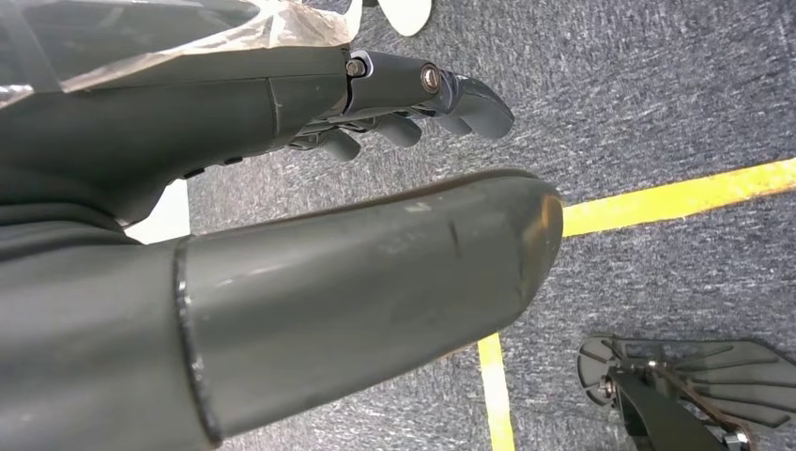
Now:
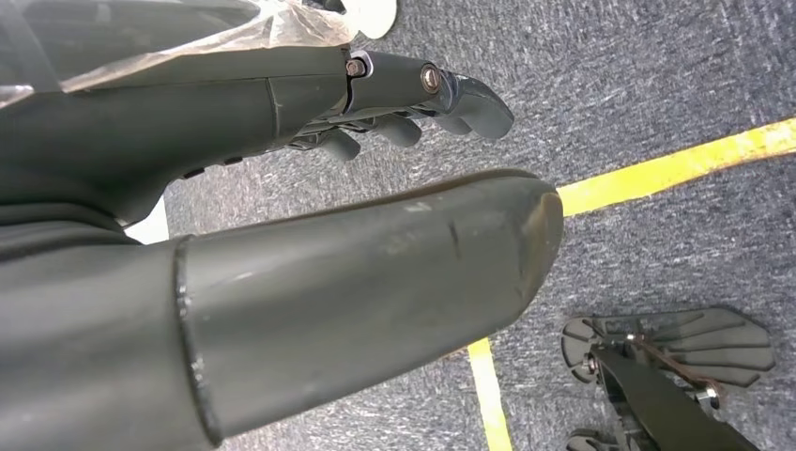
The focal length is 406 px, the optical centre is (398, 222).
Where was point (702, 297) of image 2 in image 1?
[732, 328]
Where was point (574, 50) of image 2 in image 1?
[614, 60]
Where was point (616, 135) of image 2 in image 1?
[652, 152]
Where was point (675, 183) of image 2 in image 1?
[712, 207]
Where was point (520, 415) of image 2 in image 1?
[528, 431]
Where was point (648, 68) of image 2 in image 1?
[692, 83]
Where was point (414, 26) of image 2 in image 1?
[448, 26]
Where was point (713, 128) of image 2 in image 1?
[760, 151]
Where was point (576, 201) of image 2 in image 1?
[604, 217]
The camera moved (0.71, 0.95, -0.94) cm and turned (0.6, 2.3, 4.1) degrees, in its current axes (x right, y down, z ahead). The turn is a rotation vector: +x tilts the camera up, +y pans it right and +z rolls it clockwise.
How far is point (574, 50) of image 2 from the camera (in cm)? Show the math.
Same point in image 1: (614, 60)
Lens distortion: small
Without the rotation = (614, 60) rotated by (-0.6, -2.3, -4.1) degrees = (581, 54)
Parallax in x = 581 − 574 = 7 px, too small to triangulate
Estimated depth ≈ 59.2 cm
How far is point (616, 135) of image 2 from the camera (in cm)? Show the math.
Same point in image 1: (652, 152)
Lens distortion: small
Without the rotation = (652, 152) rotated by (-0.6, -2.3, -4.1) degrees = (624, 141)
Parallax in x = 624 − 616 = 8 px, too small to triangulate
Estimated depth ≈ 55.7 cm
